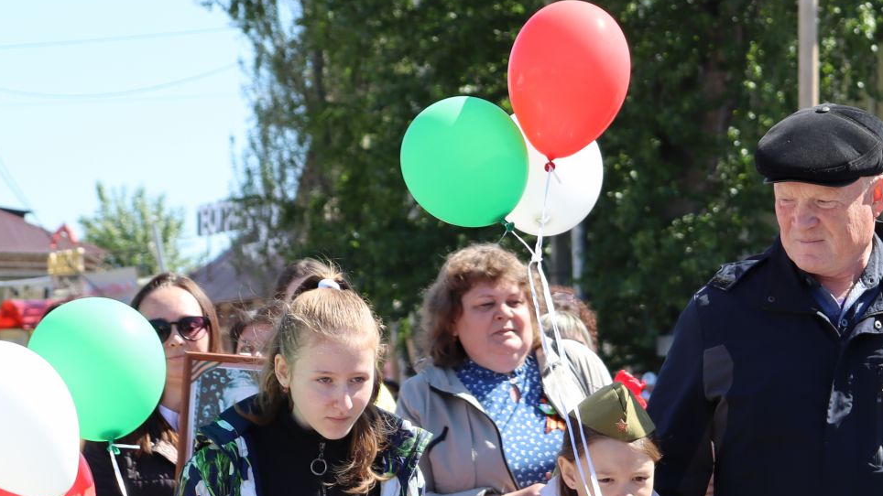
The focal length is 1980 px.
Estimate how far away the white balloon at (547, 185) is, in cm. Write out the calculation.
Edges: (505, 219), (597, 145)
Actual size ≈ 31.3 cm
Apparent size = √((597 - 505)² + (219 - 145)²) = 118 px
Distance from the camera = focal length · actual size / apparent size = 1980 · 31.3 / 118 = 525.2 cm
